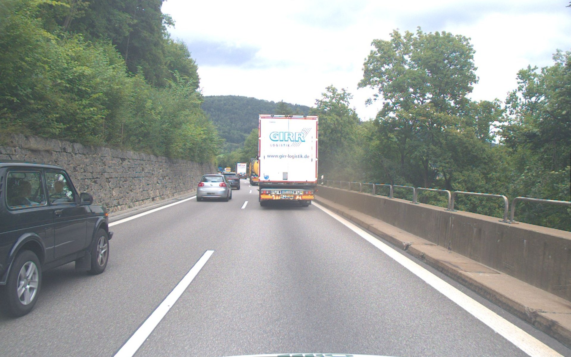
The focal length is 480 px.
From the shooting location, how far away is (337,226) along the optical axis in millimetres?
14513

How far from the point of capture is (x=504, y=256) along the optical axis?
7332 mm

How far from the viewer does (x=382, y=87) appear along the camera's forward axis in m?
34.9

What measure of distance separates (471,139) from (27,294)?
25.6m

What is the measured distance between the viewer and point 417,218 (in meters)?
11.8

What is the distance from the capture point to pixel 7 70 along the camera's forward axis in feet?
38.4

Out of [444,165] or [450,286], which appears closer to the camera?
[450,286]

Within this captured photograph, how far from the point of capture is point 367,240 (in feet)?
37.4

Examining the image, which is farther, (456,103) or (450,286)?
(456,103)

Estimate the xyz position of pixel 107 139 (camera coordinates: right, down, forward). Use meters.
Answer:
(-7.41, -1.39, 19.47)

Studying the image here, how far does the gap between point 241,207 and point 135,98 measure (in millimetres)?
7537

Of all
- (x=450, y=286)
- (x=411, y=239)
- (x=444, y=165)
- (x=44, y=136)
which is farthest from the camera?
(x=444, y=165)

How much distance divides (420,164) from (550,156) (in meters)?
18.4

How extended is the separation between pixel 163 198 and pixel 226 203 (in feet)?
12.1

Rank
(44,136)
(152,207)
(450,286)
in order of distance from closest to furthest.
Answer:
(450,286), (44,136), (152,207)

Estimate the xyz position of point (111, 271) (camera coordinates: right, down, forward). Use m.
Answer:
(-2.78, 1.42, 7.50)

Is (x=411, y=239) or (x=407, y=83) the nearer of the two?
(x=411, y=239)

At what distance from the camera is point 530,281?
21.3 ft

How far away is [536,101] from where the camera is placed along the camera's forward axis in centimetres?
3977

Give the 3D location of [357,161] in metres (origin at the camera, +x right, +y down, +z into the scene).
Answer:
(6.41, -1.31, 45.64)

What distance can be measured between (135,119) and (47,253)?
18.9m

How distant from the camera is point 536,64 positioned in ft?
132

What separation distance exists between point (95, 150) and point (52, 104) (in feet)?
12.9
